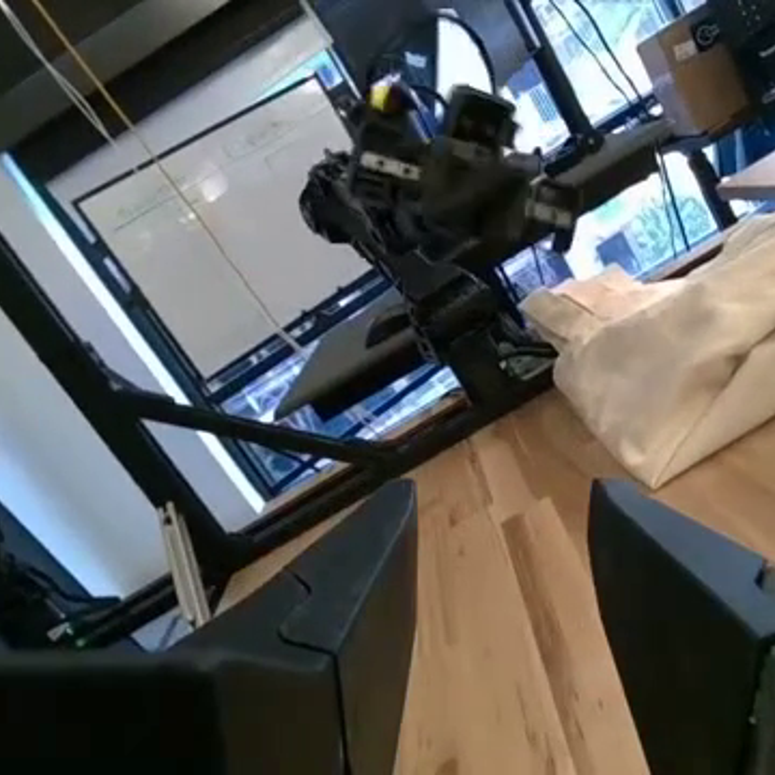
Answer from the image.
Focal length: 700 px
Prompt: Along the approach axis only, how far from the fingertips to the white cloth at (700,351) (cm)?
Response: 37.2

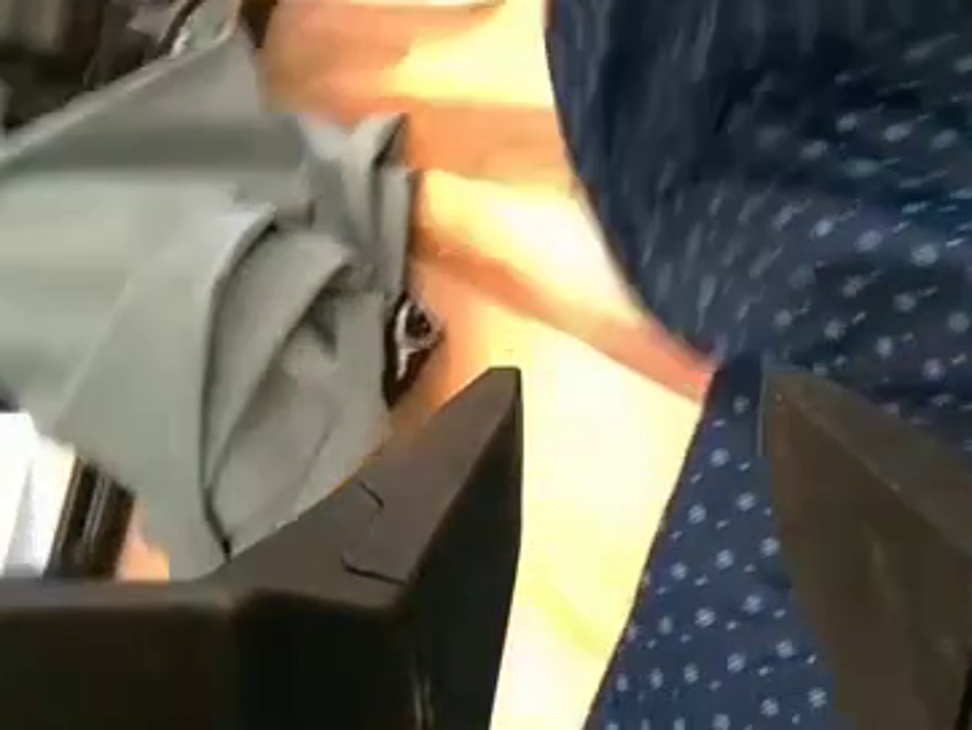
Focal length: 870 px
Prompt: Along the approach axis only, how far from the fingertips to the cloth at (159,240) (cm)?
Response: 24.9

